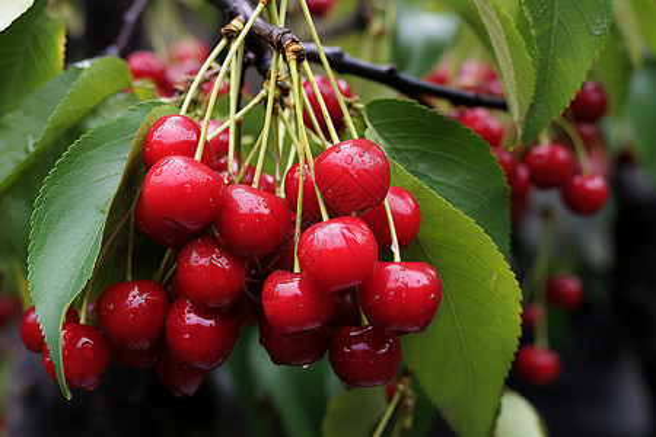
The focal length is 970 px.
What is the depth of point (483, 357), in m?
0.320
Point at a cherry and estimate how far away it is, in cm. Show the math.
Pixel: (401, 296)
Endpoints: (360, 303), (440, 289)
Apparent span = √((440 - 360)² + (303 - 289)²) = 81 px
Real span ≈ 2.3 cm
Depth = focal length × real span / apparent span = 970 × 2.3 / 81 = 27.5 cm
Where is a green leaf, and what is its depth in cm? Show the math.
Pixel: (77, 219)
Endpoints: (60, 385), (118, 114)
Apparent span = √((118 - 60)² + (385 - 114)²) = 277 px
Real span ≈ 8.1 cm
Depth = focal length × real span / apparent span = 970 × 8.1 / 277 = 28.4 cm
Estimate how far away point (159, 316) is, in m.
0.287
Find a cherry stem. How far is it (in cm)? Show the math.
Pixel: (201, 75)
Endpoints: (180, 114), (223, 38)
Apparent span = √((223 - 180)² + (114 - 38)²) = 87 px
Real span ≈ 2.6 cm
Depth = focal length × real span / apparent span = 970 × 2.6 / 87 = 29.0 cm
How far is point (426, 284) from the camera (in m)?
0.268
